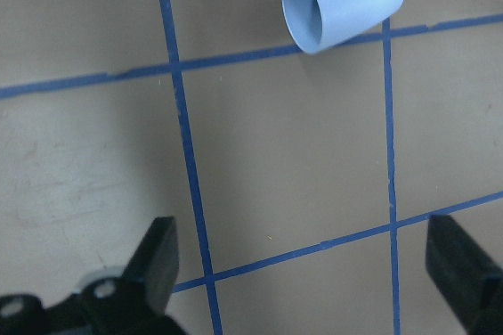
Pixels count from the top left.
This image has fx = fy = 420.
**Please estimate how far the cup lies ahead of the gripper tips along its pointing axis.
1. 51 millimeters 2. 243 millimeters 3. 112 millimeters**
2

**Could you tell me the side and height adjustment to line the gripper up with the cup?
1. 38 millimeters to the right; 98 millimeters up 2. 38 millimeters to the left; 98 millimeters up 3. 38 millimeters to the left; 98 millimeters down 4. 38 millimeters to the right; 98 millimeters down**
1

